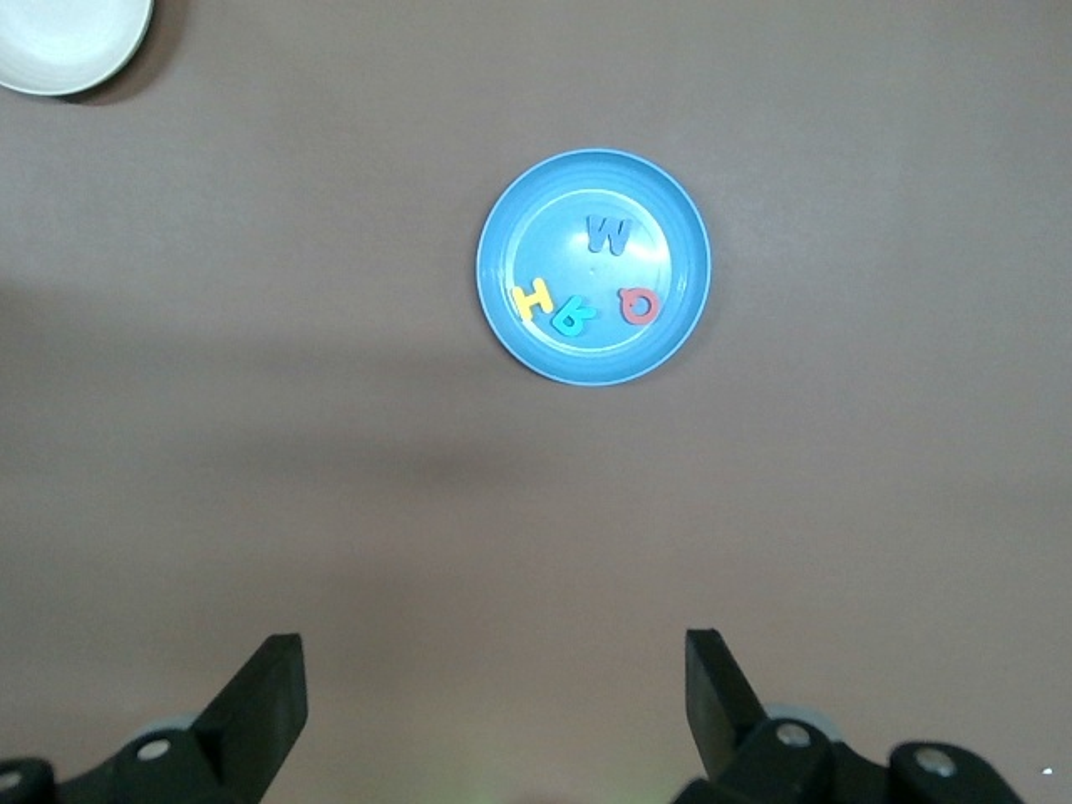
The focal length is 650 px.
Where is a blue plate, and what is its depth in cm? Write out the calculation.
Position in the image: (593, 255)
Opposite edges: (593, 149), (593, 384)
Size in the image = 384 - 149 = 235 px
Real size ≈ 19.7 cm
Distance = focal length × real size / size in the image = 650 × 19.7 / 235 = 54.5 cm
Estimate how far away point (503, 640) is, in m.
0.643
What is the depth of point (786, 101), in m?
0.539
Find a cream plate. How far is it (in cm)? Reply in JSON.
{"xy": [61, 46], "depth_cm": 55.3}
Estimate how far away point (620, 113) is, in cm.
54.7
